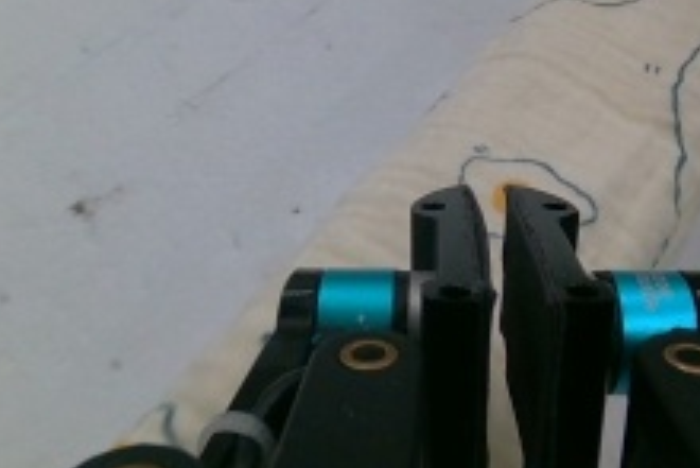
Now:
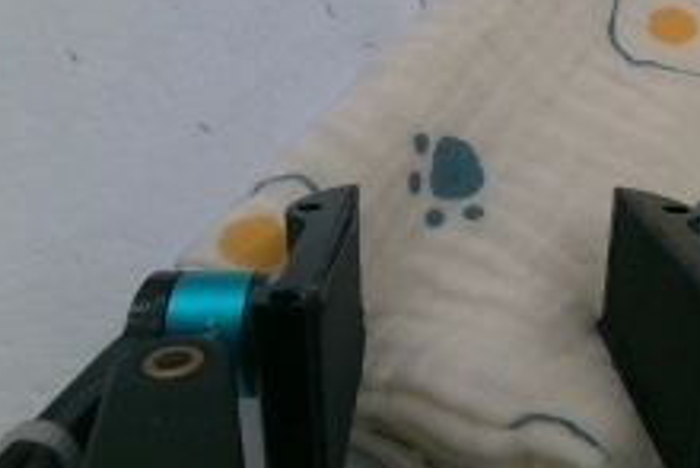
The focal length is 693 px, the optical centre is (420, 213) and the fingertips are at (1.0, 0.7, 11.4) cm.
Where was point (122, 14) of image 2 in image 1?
[50, 252]
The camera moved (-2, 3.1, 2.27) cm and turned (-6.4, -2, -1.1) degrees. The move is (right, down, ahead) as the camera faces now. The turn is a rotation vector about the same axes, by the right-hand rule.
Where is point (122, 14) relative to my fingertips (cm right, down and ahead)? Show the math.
Match in image 1: (50, 252)
Lens distortion: small
Corrected for the turn = (50, 252) rotated by (6.4, 2, 1.1) degrees = (80, 168)
Disparity in y = 168 - 14 = 154 px
Pixels from centre = 168 - 213 = -45 px
Depth = (focal length × move down - pixels from centre × move ahead) / disparity = (693 × 3.1 - (-45) × 2.27) / 154 = (2148.3 - (-102.15)) / 154 = 2250.45 / 154 = 14.6 cm
Right of the camera = (x - centre x) × depth / focal length = (122 - 420) × 14.6 / 693 = -6.3 cm
Down from the camera = (y - centre y) × depth / focal length = (14 - 213) × 14.6 / 693 = -4.2 cm
Offset = (right, down, depth) - fingertips = (-6.3, -4.2, 14.6) - (1.0, 0.7, 11.4) = (-7.3, -4.9, 3.2) cm
Would closing now pinch that exact spot? no
